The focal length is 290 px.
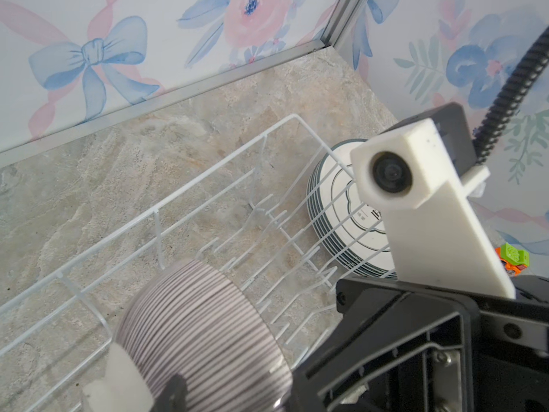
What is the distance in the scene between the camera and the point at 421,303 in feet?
0.44

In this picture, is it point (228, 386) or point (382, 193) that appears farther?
point (382, 193)

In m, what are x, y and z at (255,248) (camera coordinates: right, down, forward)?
(-0.028, 0.054, 0.386)

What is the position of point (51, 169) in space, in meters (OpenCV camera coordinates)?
(-0.275, -0.042, 0.329)

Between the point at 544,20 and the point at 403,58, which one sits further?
the point at 403,58

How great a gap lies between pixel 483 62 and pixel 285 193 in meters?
0.40

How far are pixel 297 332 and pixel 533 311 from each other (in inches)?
10.47

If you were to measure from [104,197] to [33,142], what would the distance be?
4.72 inches

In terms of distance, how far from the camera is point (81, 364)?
0.25 metres

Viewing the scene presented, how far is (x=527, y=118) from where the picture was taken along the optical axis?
533 millimetres

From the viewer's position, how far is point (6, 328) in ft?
0.82

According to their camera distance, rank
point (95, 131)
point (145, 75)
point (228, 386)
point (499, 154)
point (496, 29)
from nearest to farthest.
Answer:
point (228, 386), point (95, 131), point (145, 75), point (496, 29), point (499, 154)

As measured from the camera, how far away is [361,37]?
2.156ft

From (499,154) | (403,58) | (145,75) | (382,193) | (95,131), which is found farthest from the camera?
(403,58)

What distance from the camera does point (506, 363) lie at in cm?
12.4

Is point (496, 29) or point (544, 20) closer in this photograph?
point (544, 20)

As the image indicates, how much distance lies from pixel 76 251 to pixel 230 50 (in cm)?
38.8

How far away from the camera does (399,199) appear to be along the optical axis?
0.14 metres

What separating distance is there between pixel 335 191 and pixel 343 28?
400mm

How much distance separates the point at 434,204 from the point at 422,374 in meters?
0.07

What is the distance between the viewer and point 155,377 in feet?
0.33

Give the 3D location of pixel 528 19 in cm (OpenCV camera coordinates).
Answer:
(36.1, -24.9, 48.7)

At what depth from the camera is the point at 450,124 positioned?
0.14m
